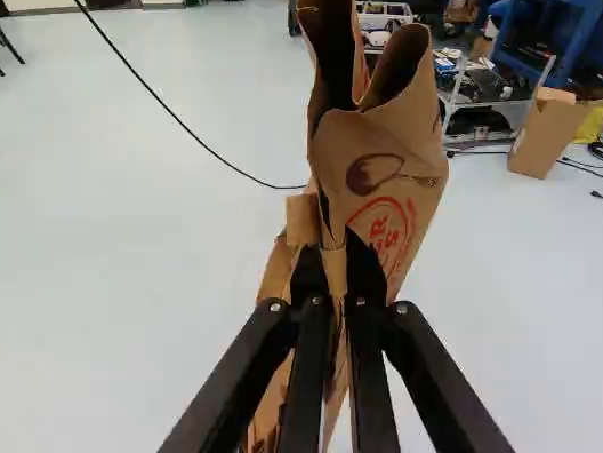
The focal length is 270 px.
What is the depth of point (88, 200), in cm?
139.9
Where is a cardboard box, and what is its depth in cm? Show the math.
Location: (554, 116)
Edge pixels: (524, 124), (568, 143)
Apparent span = sqrt((568 - 524)^2 + (143 - 124)^2) = 48 px
Real span: about 25.3 cm
Distance from the camera = focal length * real span / apparent span = 270 * 25.3 / 48 = 142.3 cm
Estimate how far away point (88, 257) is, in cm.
114.5
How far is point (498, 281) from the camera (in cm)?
110.4
